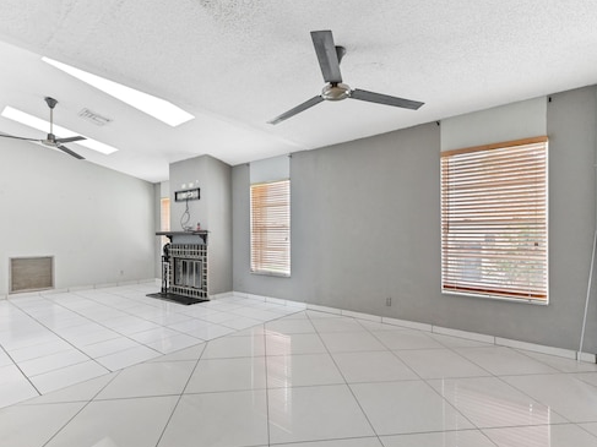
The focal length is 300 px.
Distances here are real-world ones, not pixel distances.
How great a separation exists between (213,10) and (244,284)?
4749 mm

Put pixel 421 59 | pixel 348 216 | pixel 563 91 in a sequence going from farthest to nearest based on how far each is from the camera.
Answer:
pixel 348 216 → pixel 563 91 → pixel 421 59

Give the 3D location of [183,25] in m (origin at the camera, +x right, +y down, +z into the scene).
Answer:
(-0.88, -1.49, 2.30)

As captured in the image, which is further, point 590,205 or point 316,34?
point 590,205

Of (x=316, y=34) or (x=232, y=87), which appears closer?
(x=316, y=34)

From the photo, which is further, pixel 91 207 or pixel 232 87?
pixel 91 207

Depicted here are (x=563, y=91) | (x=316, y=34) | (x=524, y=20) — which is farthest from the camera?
(x=563, y=91)

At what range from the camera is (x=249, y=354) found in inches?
120

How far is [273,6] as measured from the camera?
2.11 m

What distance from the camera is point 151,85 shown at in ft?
10.3

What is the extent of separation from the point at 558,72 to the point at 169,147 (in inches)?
218

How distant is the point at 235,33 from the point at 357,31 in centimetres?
93

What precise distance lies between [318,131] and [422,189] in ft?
5.33

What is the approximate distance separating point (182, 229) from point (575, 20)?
6307mm

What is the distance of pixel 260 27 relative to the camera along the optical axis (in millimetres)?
2302

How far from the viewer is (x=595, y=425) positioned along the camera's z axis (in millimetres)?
1902

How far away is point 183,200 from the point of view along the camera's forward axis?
20.6 ft

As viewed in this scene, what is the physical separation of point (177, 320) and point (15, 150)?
5.33 metres

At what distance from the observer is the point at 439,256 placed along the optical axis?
3757 mm

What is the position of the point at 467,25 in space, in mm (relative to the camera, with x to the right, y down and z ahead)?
(1205, -1415, 2226)

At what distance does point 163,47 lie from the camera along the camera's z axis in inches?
100

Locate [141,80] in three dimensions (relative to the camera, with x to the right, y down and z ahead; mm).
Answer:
(-1594, -1439, 3043)

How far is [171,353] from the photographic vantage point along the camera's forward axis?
3086 mm
